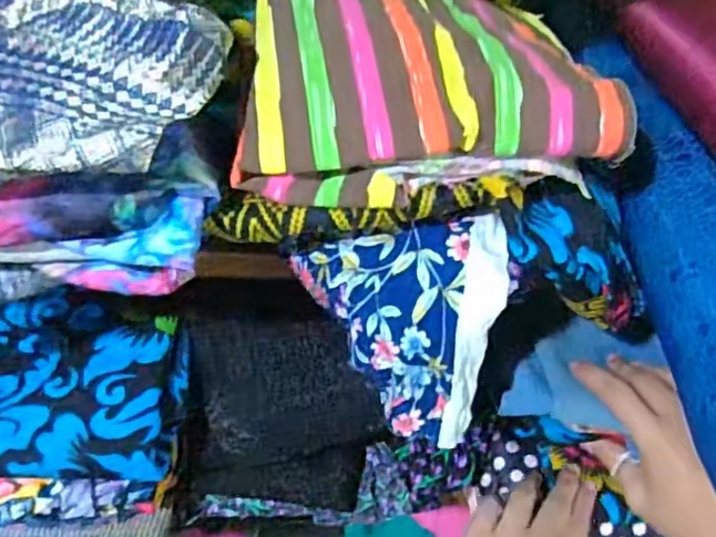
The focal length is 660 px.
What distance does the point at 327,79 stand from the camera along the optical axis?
32.1 centimetres

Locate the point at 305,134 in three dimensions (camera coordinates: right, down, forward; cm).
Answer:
(-2.4, -6.1, 30.5)

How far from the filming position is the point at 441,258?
0.334 metres

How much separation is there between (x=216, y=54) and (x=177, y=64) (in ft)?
0.069

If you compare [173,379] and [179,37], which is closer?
[179,37]

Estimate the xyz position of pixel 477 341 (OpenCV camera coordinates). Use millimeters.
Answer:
(62, 38, 342)

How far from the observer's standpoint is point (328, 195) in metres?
0.312

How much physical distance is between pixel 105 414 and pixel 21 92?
209mm

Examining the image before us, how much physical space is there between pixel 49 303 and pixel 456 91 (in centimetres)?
33.1

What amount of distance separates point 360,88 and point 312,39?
4.9cm

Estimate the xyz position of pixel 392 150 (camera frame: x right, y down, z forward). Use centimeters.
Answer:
(1.6, -5.3, 29.7)

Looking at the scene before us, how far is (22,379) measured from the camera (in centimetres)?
42.8

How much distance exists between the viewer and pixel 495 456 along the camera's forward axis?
1.662 ft

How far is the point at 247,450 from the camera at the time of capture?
1.609ft

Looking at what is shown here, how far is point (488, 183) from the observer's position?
1.027ft

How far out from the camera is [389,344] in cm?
32.9

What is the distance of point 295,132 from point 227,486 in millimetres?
298

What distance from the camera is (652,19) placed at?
16.47 inches

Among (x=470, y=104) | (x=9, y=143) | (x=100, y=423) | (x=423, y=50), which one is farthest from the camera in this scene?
(x=100, y=423)

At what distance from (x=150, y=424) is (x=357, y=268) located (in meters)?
0.178

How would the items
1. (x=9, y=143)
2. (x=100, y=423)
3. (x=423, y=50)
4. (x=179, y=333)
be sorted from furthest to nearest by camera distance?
(x=179, y=333), (x=100, y=423), (x=423, y=50), (x=9, y=143)

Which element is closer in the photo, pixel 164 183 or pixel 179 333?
pixel 164 183

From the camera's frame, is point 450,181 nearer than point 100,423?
Yes
